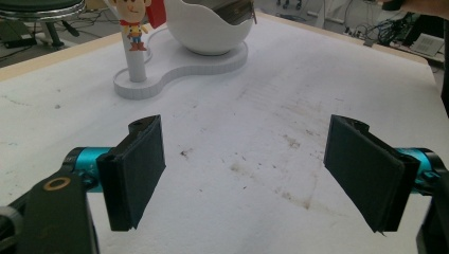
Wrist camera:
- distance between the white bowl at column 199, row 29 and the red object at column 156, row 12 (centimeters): 7
